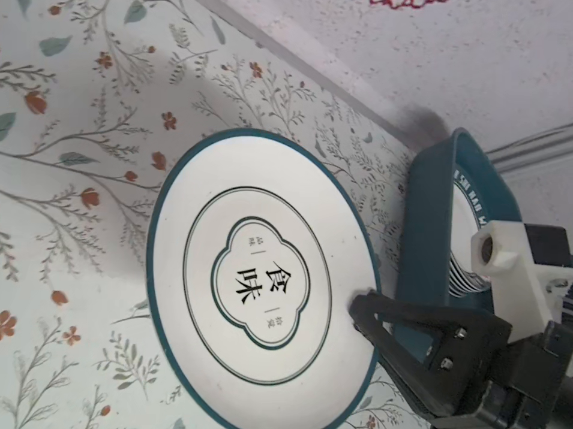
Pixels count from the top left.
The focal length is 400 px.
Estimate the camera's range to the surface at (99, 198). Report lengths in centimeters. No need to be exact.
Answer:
29 centimeters
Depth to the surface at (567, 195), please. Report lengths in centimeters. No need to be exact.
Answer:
78 centimeters
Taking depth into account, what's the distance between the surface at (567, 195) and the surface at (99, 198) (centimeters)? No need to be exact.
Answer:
76 centimeters
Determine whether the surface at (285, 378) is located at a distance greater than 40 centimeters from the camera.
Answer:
No
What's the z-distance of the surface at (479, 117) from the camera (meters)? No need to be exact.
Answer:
0.75 meters
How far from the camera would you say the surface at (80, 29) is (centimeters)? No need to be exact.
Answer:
31 centimeters
